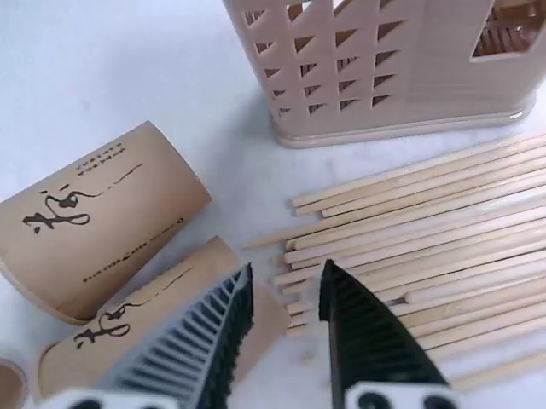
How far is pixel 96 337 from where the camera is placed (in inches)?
5.85

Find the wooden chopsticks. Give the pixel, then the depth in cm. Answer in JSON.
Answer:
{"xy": [426, 231], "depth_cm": 19.2}

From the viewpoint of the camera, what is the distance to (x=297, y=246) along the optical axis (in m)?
0.202

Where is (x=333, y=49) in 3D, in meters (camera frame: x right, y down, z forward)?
(0.024, -0.061, 0.152)

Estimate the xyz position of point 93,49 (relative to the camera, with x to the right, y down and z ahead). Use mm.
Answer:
(-129, -112, 279)

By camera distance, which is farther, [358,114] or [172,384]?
[358,114]

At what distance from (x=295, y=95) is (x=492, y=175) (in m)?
0.107

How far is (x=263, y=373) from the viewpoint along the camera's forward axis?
0.191m

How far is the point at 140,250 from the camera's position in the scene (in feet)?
0.589

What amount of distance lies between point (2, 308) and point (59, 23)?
21.1 centimetres

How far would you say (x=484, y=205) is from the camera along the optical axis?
0.190 m

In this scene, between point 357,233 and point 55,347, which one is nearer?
point 55,347

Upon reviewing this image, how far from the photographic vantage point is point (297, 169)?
0.720 ft

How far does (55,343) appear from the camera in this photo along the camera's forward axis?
15.7 centimetres

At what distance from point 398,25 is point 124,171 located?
127mm

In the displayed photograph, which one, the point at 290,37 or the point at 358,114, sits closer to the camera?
the point at 290,37

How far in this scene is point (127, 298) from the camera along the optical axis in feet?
0.528

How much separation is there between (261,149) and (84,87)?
0.459ft
